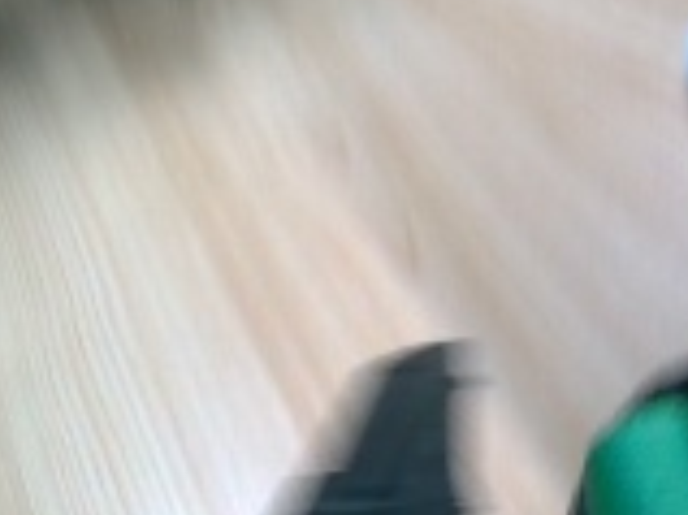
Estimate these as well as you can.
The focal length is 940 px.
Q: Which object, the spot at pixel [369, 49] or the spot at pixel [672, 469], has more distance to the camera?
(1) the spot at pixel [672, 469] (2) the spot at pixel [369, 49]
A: (2)
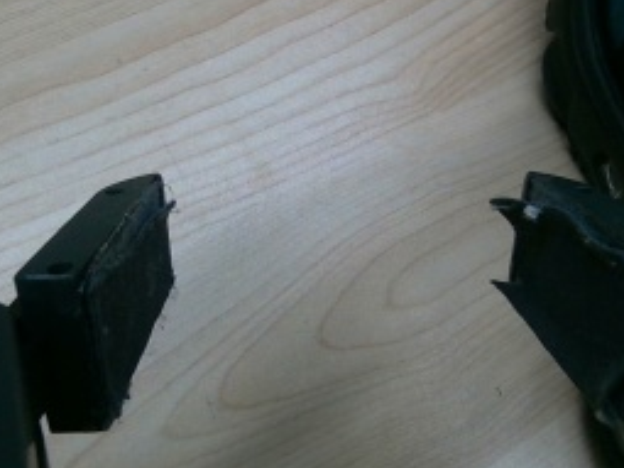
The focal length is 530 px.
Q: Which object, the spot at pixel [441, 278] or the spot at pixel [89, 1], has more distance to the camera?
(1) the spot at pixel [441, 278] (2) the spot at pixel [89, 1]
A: (2)
